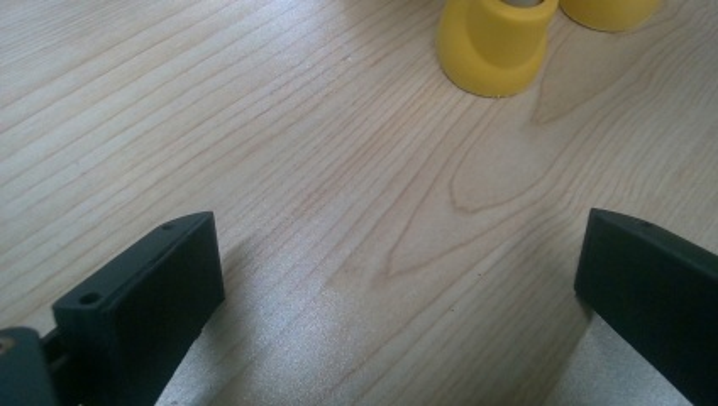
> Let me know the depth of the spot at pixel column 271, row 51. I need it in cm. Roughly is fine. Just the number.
14
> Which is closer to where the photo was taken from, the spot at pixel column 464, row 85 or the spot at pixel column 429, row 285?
spot at pixel column 429, row 285
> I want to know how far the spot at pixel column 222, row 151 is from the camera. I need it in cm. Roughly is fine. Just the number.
12
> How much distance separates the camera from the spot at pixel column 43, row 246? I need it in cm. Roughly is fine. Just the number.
10
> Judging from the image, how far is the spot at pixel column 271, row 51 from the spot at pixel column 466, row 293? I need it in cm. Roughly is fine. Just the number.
11
